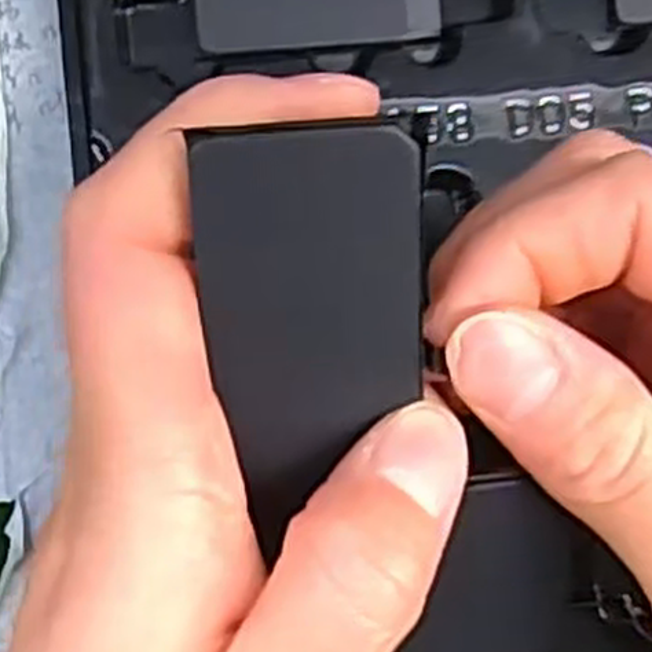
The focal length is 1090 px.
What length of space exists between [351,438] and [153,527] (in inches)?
1.32

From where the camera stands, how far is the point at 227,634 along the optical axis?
0.501 ft

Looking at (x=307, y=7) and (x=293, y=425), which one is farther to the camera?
(x=307, y=7)

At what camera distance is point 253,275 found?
15.3 cm

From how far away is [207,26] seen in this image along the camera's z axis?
256 millimetres

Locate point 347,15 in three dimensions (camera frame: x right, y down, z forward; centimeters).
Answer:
(0.5, -7.5, 25.9)

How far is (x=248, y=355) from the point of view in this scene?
0.515ft

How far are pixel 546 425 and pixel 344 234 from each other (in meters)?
0.041

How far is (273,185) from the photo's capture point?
14.9cm

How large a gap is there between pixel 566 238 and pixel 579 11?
12.7cm

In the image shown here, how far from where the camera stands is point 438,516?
159mm

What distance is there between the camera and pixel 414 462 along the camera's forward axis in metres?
0.159

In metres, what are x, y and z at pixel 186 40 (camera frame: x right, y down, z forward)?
(-0.034, -0.069, 0.257)

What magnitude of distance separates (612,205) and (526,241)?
13 millimetres

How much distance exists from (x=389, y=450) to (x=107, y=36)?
0.137 m

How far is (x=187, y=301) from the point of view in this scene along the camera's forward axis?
0.501 feet

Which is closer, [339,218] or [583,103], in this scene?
[339,218]

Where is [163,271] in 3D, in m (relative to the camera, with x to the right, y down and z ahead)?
(-0.023, -0.008, 0.150)

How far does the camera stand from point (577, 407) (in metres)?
0.161

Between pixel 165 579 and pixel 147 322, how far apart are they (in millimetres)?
35
